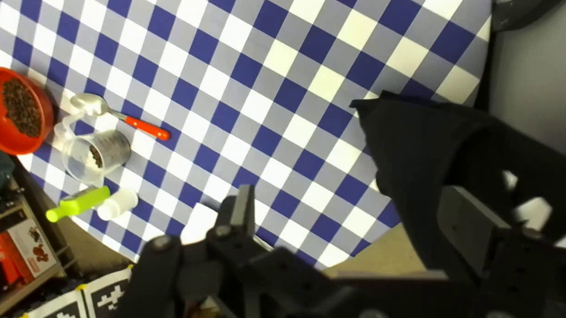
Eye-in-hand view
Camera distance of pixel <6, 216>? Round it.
roughly 1.71 metres

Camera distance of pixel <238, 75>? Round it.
roughly 0.55 metres

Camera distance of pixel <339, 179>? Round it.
roughly 0.56 metres

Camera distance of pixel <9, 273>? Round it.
roughly 1.67 metres

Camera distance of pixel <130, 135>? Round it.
roughly 0.63 metres

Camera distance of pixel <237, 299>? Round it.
roughly 0.11 metres

